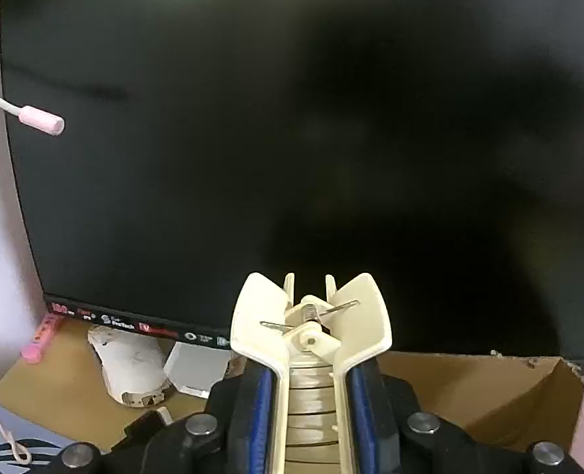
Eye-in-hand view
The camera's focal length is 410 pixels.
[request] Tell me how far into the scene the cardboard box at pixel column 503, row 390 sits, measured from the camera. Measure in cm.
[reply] around 25.3 cm
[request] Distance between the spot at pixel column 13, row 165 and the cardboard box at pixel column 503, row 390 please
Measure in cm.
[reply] around 37.0 cm
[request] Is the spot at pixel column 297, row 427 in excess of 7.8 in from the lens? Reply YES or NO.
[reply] NO
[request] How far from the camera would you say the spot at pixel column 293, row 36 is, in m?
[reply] around 0.171 m
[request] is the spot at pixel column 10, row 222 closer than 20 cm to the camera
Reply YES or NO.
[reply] NO
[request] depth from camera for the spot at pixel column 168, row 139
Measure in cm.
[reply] around 20.2 cm
